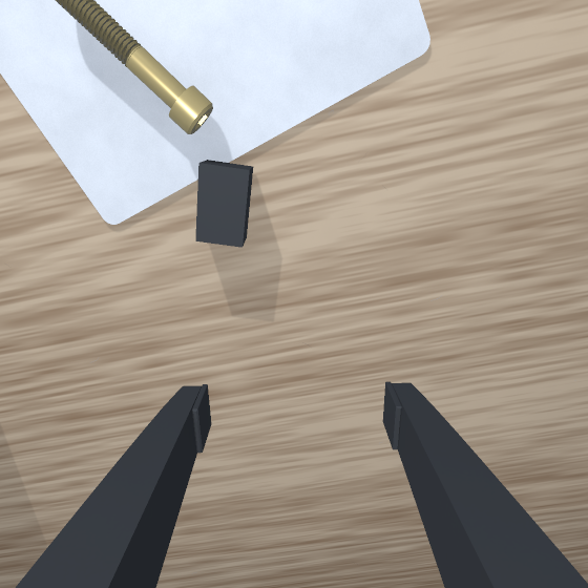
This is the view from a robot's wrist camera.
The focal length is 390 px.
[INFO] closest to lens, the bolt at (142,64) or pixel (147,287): The bolt at (142,64)
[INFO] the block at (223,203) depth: 25 cm
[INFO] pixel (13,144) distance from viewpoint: 27 cm
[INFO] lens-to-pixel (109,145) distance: 26 cm
